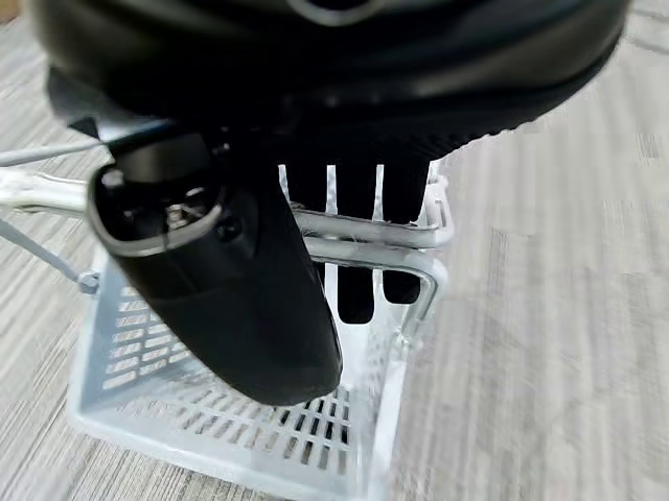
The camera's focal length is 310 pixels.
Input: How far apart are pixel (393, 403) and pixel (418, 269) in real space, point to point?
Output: The distance from pixel (393, 403) to pixel (418, 269) is 17.6 cm.
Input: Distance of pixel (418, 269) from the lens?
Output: Seen from the camera, pixel (418, 269) lies at a depth of 10.3 cm.
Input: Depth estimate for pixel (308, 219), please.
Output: The distance between the camera and pixel (308, 219) comes out to 9.9 cm.
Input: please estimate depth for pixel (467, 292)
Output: Measured from the camera, pixel (467, 292) is 66.9 cm away.
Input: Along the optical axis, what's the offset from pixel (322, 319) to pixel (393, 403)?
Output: The front-to-back separation from pixel (322, 319) back to pixel (393, 403) is 16.1 cm.
